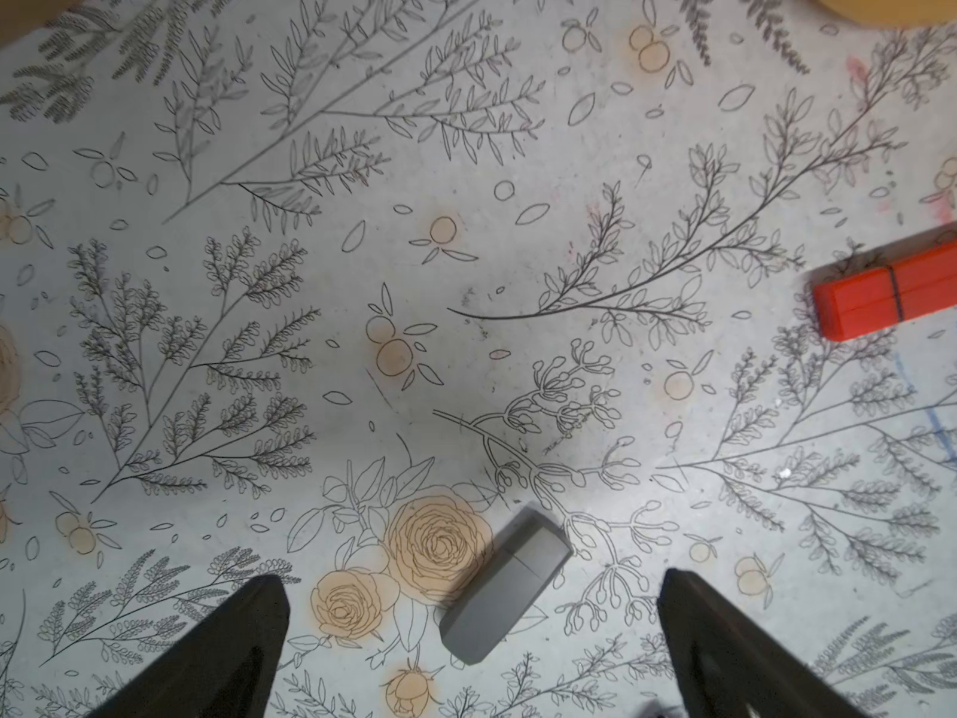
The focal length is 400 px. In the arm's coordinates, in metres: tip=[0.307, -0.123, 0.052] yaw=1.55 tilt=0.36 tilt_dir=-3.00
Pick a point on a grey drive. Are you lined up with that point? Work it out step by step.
Grey drive: pixel (505, 585)
Spot straight below the gripper: (474, 500)
Gap right in the picture ≈ 0.010 m
Gap up in the picture ≈ -0.024 m
Picture right, in the arm's axes = (cos(yaw), sin(yaw)) = (cos(1.55), sin(1.55)) = (0.021, 1.000)
Picture up, in the arm's axes = (-sin(yaw), cos(yaw)) = (-1.000, 0.021)
Move = gap right * picture right + gap up * picture up = 0.010 * (0.021, 1.000) + (-0.024) * (-1.000, 0.021) = (0.024, 0.009) m
Goal = tip + move = (0.307, -0.123) + (0.024, 0.009) = (0.331, -0.114) m
Distance to move = sqrt(0.024^2 + 0.009^2) = 0.026 m
Lined up (within 0.02 m)? 0.026 >= 0.02, so no
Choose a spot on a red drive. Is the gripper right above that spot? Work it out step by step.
Red drive: pixel (929, 279)
Spot straight below the gripper: (474, 500)
Gap right in the picture ≈ 0.131 m
Gap up in the picture ≈ 0.069 m
Picture right, in the arm's axes = (cos(yaw), sin(yaw)) = (cos(1.55), sin(1.55)) = (0.021, 1.000)
Picture up, in the arm's axes = (-sin(yaw), cos(yaw)) = (-1.000, 0.021)
Move = gap right * picture right + gap up * picture up = 0.131 * (0.021, 1.000) + 0.069 * (-1.000, 0.021) = (-0.066, 0.132) m
Goal = tip + move = (0.307, -0.123) + (-0.066, 0.132) = (0.241, 0.009) m
Distance to move = sqrt((-0.066)^2 + 0.132^2) = 0.148 m
Lined up (within 0.02 m)? 0.148 >= 0.02, so no
